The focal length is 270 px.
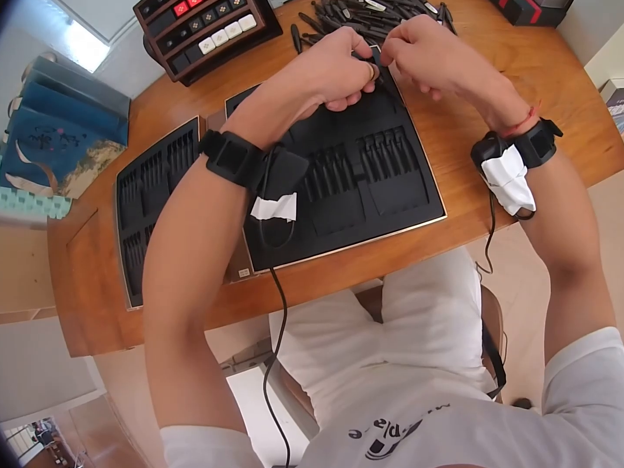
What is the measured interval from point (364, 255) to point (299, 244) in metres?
0.072

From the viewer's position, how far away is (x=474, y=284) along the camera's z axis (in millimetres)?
463

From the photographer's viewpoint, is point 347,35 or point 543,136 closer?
point 543,136

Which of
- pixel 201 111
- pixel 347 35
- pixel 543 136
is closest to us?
pixel 543 136

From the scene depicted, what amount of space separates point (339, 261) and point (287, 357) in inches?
13.67

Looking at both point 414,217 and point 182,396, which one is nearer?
point 182,396

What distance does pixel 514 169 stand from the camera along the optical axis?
183mm

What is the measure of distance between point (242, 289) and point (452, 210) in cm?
26.7

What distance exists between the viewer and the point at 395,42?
212 millimetres

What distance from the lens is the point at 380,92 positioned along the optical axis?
10.79 inches

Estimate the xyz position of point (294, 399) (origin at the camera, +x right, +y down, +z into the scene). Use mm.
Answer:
(-60, 392, 554)

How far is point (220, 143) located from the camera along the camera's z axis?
0.653 feet

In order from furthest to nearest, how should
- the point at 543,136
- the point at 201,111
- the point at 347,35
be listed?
the point at 201,111
the point at 347,35
the point at 543,136

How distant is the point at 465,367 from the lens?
0.390 m

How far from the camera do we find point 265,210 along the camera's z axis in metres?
0.227

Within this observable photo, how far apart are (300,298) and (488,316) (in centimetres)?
43.2

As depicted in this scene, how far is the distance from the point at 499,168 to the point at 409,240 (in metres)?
0.125

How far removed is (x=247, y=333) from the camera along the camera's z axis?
4.343ft

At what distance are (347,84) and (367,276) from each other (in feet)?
0.658

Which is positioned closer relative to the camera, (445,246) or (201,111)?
(445,246)

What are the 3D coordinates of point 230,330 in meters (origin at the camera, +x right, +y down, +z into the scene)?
(-0.456, 0.514, 1.339)

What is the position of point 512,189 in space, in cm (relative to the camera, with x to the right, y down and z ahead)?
(18.2, -4.2, 19.2)

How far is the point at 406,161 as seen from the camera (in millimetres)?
272
